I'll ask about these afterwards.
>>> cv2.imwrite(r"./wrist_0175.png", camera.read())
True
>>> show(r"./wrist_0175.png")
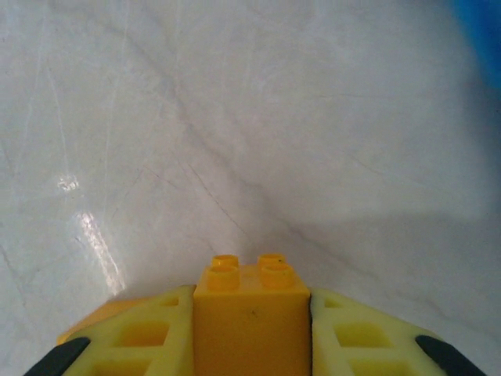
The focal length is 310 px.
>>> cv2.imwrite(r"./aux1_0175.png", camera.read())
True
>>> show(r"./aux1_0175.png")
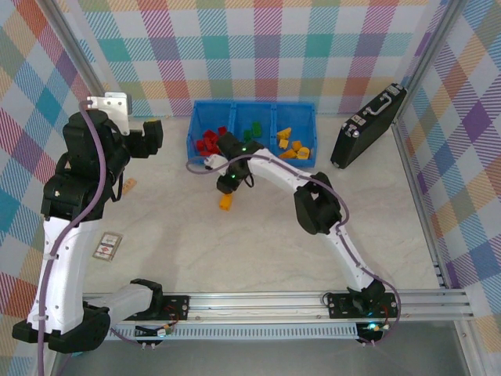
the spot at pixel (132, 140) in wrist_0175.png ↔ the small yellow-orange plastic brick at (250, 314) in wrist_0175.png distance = 92 millimetres
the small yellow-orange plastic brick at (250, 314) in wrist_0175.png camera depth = 79 millimetres
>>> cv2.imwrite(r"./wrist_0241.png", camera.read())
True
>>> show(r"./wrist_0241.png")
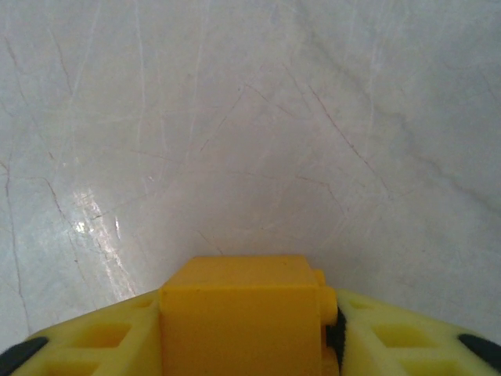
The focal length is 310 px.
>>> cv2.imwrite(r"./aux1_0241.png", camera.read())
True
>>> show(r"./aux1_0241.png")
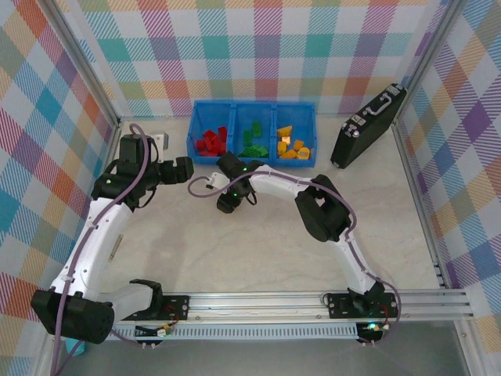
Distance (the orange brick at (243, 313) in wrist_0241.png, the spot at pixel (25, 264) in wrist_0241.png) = 88 millimetres
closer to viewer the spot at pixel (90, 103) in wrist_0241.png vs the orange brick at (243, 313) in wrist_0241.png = the orange brick at (243, 313) in wrist_0241.png
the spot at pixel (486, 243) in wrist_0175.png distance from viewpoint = 121 millimetres
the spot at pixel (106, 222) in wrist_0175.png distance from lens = 135 millimetres
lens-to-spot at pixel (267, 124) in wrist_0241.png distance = 102 millimetres
